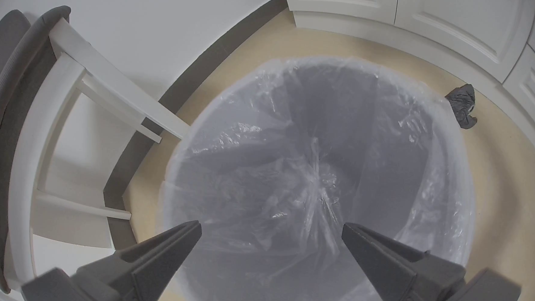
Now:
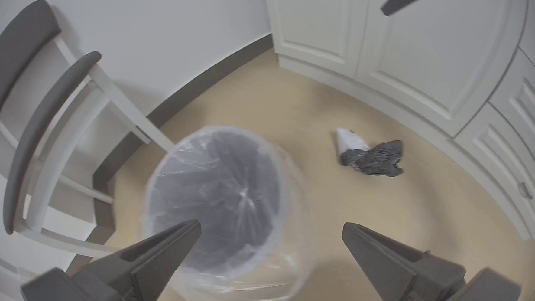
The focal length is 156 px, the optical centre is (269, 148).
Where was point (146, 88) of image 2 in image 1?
[146, 76]
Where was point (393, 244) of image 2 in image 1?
on the gripper
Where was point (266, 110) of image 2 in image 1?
hidden
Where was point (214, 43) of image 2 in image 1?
[217, 12]
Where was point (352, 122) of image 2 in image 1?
[402, 73]
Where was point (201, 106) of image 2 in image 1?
[215, 85]
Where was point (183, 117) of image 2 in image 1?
[195, 102]
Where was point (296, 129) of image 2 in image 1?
hidden
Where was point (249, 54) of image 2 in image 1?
[258, 21]
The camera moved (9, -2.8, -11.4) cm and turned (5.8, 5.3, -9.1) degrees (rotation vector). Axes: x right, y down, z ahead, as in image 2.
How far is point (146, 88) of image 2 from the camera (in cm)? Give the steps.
Match in image 1: (146, 76)
Lens distortion: too large to triangulate
Depth by eye ~ 53.2 cm
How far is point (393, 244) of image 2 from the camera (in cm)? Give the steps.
Match in image 1: it moves with the camera, so can't triangulate
Depth by eye ~ 5.4 cm
